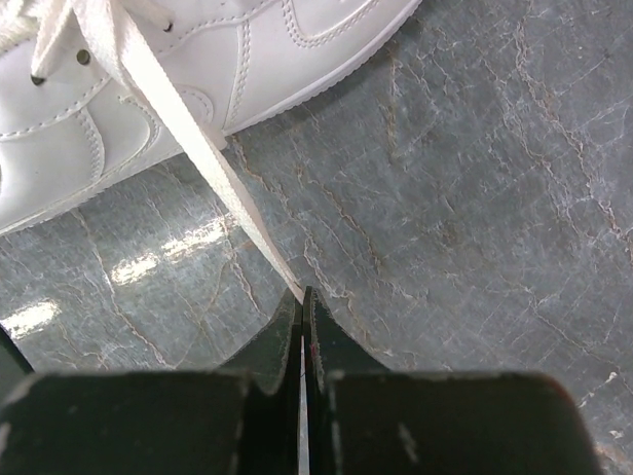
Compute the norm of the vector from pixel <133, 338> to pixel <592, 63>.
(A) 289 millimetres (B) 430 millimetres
A
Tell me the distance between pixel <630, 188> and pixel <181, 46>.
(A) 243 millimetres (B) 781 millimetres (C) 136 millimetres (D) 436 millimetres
A
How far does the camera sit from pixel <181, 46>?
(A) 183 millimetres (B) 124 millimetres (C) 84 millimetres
B
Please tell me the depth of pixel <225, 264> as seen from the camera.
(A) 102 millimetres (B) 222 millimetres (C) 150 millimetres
B
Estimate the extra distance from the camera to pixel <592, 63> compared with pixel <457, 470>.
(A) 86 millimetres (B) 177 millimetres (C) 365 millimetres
B
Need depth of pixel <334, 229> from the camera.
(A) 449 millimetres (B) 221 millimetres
B
